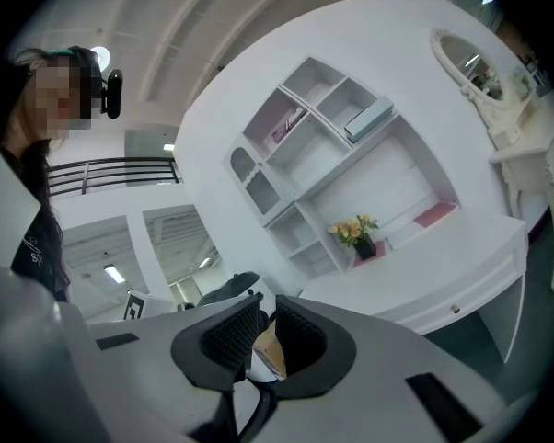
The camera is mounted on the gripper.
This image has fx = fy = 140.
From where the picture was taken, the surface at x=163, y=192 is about 5.8 feet away.
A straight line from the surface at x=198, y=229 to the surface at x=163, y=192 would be 4.2 feet long.
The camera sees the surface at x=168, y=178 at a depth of 7.0 feet.
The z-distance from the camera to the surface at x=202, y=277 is 13.9 feet.
